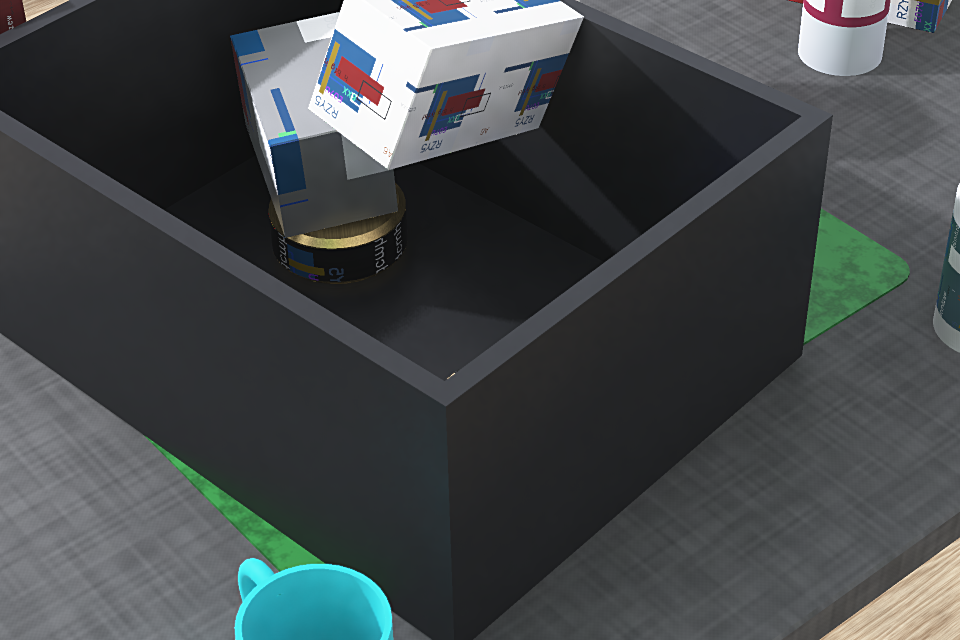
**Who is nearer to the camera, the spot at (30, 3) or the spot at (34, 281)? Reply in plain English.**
Looks like the spot at (34, 281).

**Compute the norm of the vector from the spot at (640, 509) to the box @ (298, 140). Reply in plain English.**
Estimated: 29.1 cm.

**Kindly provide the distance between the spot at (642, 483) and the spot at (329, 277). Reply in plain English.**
Roughly 25.1 cm.

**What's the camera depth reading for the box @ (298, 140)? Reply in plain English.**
I'd estimate 109.5 cm.

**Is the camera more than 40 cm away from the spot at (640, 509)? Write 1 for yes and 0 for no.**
1

